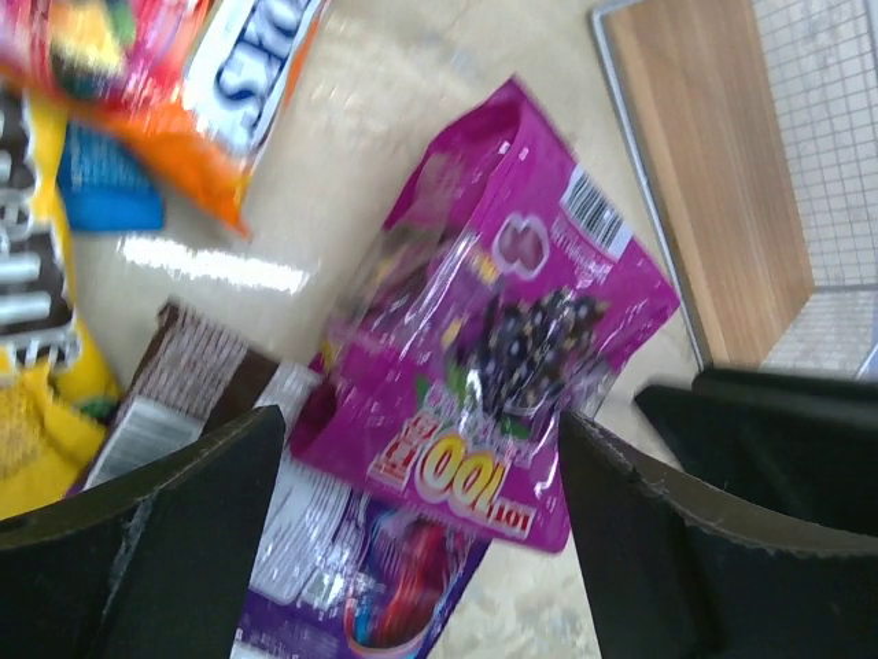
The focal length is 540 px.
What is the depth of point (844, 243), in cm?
54.2
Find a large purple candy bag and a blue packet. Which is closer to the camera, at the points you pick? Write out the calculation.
Large purple candy bag: pixel (508, 294), depth ≈ 21.4 cm
Blue packet: pixel (107, 192), depth ≈ 17.5 cm
Depths: 17.5 < 21.4
Closer to the camera: blue packet
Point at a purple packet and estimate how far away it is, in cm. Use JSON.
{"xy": [358, 577], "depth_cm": 20.8}
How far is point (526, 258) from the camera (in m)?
0.220
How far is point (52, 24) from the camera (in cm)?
13.2
